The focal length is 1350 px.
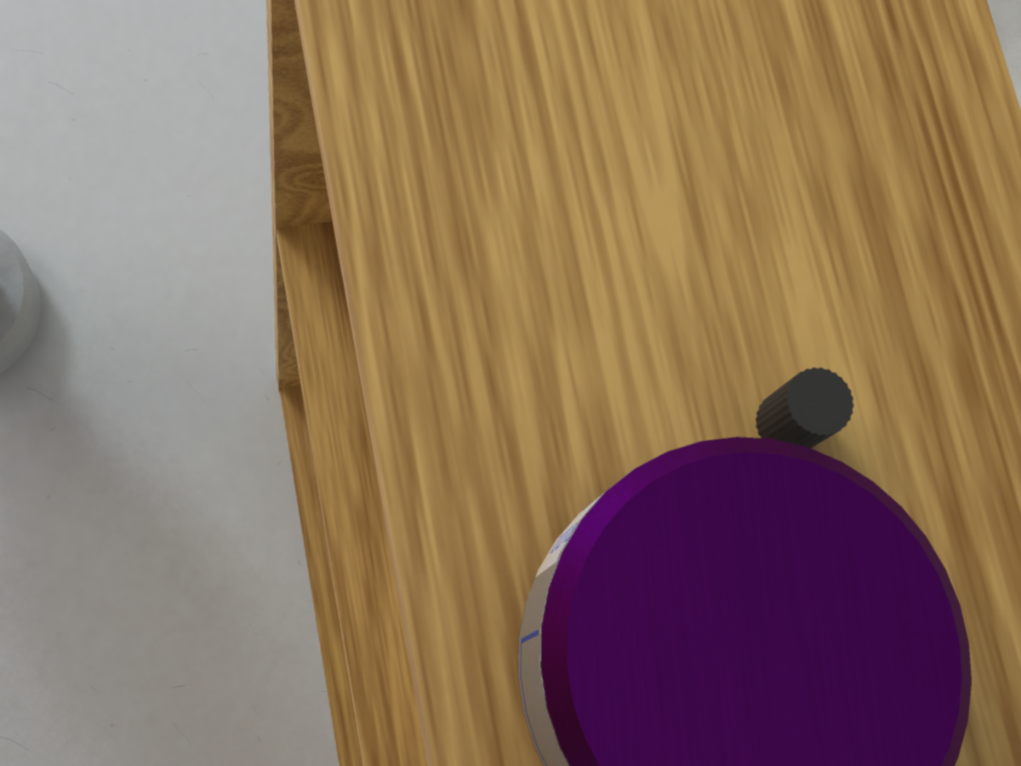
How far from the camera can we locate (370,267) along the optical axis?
298 millimetres

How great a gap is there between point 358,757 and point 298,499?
0.15 m

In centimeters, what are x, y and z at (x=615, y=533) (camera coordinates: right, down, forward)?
(2.0, 2.8, 25.5)

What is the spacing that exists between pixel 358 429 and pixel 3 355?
0.32 meters

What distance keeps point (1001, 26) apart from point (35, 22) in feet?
2.09

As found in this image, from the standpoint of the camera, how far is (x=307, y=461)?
31.15 inches

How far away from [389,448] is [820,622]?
96mm

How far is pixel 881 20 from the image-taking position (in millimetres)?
337

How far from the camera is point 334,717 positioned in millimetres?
755

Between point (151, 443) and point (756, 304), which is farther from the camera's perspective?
point (151, 443)

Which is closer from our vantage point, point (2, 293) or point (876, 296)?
point (876, 296)

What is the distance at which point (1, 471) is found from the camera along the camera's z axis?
2.536 feet

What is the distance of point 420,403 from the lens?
0.958ft

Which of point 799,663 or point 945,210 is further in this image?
point 945,210

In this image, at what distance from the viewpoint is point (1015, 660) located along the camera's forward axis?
0.976 ft

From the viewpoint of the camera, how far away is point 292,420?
796 millimetres

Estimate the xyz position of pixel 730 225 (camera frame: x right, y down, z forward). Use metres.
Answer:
(0.051, -0.037, 0.315)
